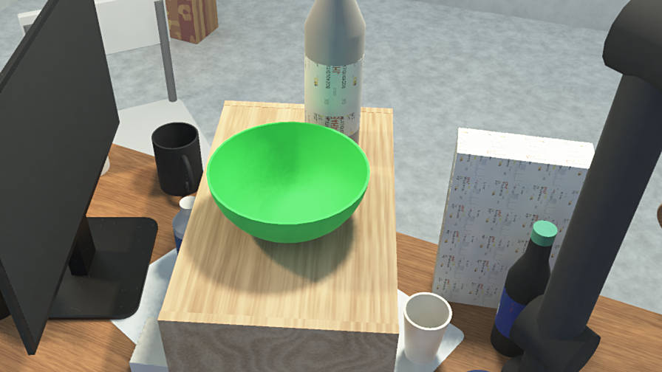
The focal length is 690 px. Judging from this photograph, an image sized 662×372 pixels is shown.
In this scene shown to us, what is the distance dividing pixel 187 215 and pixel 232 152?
8.85 inches

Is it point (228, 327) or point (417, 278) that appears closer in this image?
point (228, 327)

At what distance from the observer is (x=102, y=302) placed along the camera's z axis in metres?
1.05

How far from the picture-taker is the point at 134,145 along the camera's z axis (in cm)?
214.2

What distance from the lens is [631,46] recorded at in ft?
1.98

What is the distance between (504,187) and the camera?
920 millimetres

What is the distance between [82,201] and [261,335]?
1.452 feet

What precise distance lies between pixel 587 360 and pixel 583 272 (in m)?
0.17

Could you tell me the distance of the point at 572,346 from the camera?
0.82 meters

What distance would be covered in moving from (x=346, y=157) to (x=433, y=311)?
27.2 centimetres

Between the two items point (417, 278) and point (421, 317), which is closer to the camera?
point (421, 317)

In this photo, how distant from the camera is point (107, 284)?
1077 millimetres

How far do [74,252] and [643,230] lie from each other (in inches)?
85.61

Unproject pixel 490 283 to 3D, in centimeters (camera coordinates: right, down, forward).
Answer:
(24.0, 14.6, 103.9)

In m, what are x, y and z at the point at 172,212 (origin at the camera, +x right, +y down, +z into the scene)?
(-0.280, 0.048, 1.222)

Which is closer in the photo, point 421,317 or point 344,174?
point 344,174

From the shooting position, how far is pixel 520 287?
3.009 feet

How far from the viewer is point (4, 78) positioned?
0.77 metres

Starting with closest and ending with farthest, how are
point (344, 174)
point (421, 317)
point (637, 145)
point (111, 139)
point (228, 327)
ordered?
1. point (637, 145)
2. point (228, 327)
3. point (344, 174)
4. point (421, 317)
5. point (111, 139)

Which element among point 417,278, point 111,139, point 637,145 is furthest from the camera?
point 111,139

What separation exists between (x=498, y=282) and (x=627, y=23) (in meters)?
0.52

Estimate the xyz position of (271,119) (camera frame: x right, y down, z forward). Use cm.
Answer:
(-8.8, -9.9, 101.9)

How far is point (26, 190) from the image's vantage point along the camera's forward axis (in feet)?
2.72
